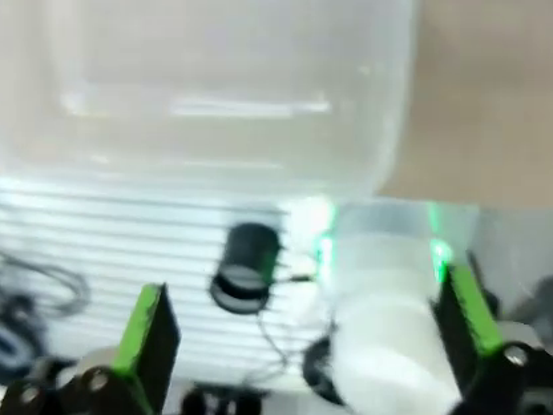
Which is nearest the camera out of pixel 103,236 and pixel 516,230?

Pixel 103,236.

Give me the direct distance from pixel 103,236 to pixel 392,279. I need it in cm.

43.2 centimeters.

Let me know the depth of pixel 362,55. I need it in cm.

36.9 centimeters.

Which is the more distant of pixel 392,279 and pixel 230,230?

Pixel 230,230.

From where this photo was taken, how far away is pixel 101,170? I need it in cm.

45.8 centimeters.

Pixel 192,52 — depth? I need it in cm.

38.5 centimeters.

